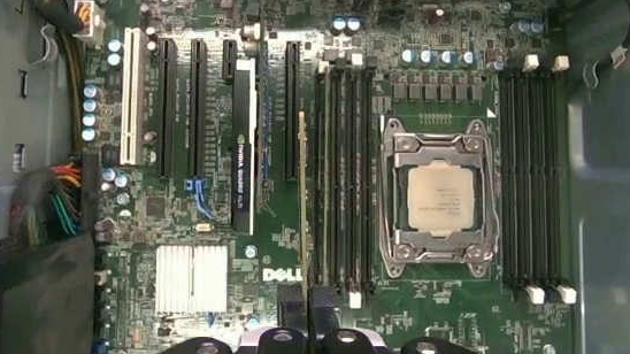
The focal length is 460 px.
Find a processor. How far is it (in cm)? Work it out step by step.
Pixel: (439, 199)
Edge pixels: (441, 160), (441, 236)
Size in pixels = 236 - 160 = 76 px
True size: about 4.9 cm
Depth = focal length * true size / size in pixels = 460 * 4.9 / 76 = 29.7 cm
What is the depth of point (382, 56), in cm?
30.3
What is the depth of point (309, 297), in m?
0.153
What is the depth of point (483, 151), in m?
0.299
